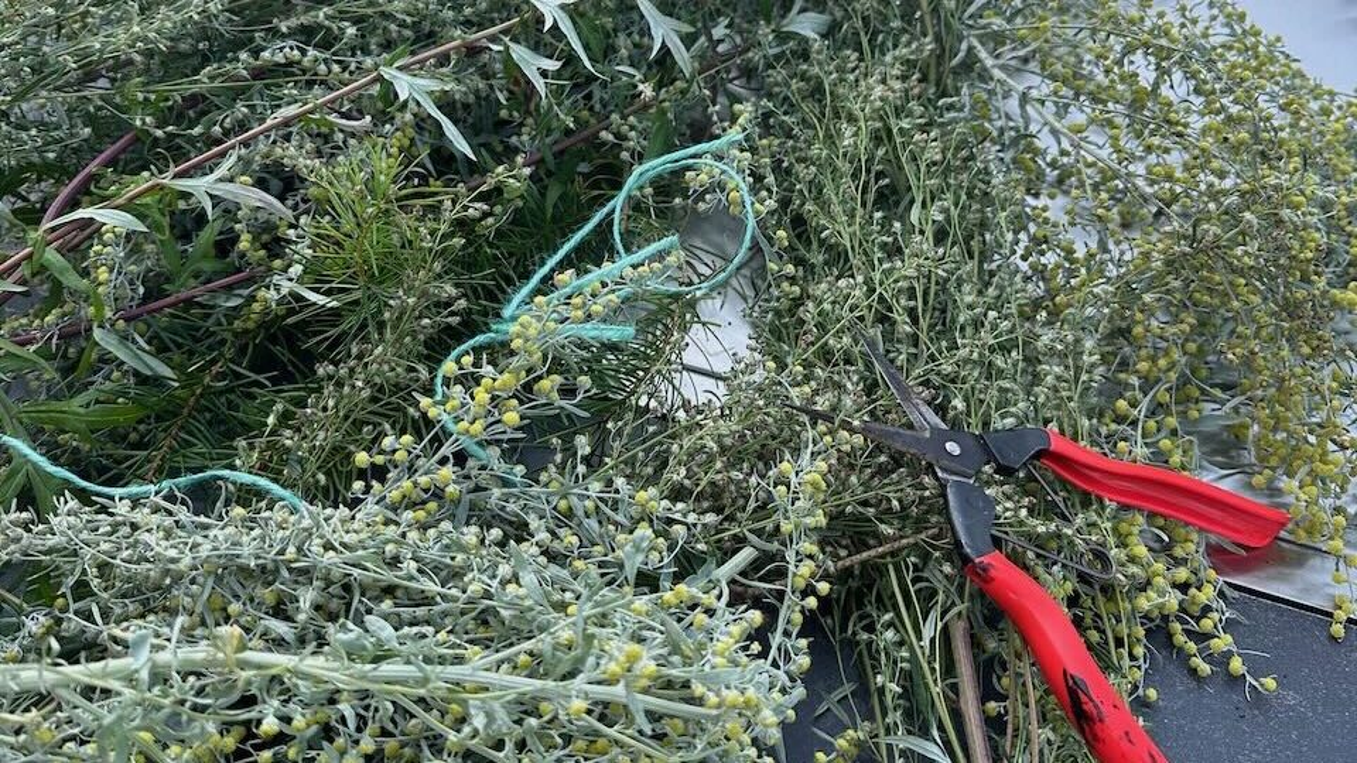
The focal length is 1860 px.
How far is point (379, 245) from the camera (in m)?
0.697
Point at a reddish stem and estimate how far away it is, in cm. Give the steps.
Position in the image: (140, 310)
Edge pixels: (10, 341), (262, 273)
Apparent size = √((262 - 10)² + (341 - 273)²) = 261 px
True size ≈ 10.0 cm
Distance from the camera = focal length × true size / apparent size = 1860 × 10.0 / 261 = 71.3 cm
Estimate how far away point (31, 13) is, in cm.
73.4
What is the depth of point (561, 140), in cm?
78.9
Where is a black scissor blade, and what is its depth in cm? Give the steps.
Position in the image: (918, 442)
Edge pixels: (792, 407), (984, 461)
Apparent size = √((984 - 792)² + (461 - 407)²) = 199 px
True size ≈ 7.4 cm
Distance from the camera = focal length × true size / apparent size = 1860 × 7.4 / 199 = 69.2 cm
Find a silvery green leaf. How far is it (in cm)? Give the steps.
Position in the image: (229, 194)
Edge pixels: (164, 181), (291, 214)
Apparent size = √((291 - 164)² + (214 - 181)²) = 131 px
True size ≈ 4.8 cm
Distance from the camera = focal length × true size / apparent size = 1860 × 4.8 / 131 = 68.2 cm
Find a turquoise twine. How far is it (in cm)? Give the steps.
Position in the image: (618, 266)
Edge pixels: (437, 401), (742, 136)
Apparent size = √((742 - 437)² + (401 - 136)²) = 404 px
True size ≈ 15.1 cm
Distance from the camera = focal length × true size / apparent size = 1860 × 15.1 / 404 = 69.5 cm
